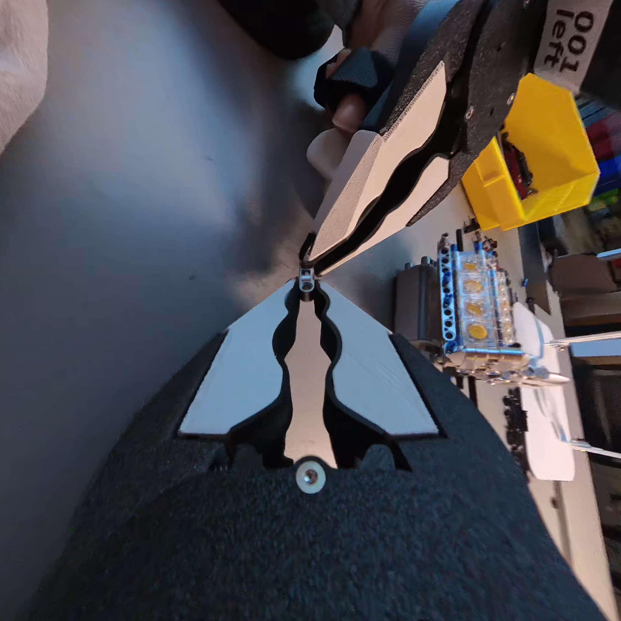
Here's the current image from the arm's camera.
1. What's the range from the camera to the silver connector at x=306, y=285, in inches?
5.1 in
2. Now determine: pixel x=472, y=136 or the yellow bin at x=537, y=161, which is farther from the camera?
the yellow bin at x=537, y=161
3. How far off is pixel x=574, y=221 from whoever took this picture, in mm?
4694 mm
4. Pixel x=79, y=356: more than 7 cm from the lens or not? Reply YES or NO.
YES
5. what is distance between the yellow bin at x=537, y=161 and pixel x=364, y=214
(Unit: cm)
57.8 cm
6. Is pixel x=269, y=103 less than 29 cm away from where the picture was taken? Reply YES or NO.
YES
